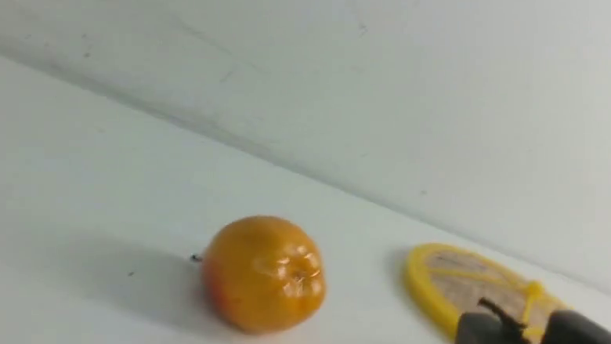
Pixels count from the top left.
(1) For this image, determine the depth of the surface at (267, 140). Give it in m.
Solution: 0.78 metres
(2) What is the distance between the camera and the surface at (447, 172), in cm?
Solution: 82 centimetres
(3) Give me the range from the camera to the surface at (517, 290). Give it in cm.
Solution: 67 centimetres
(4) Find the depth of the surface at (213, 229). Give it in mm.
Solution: 573 millimetres
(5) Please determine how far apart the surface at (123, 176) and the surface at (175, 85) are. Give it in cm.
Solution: 18 centimetres
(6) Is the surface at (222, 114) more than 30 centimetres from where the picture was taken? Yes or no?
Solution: yes
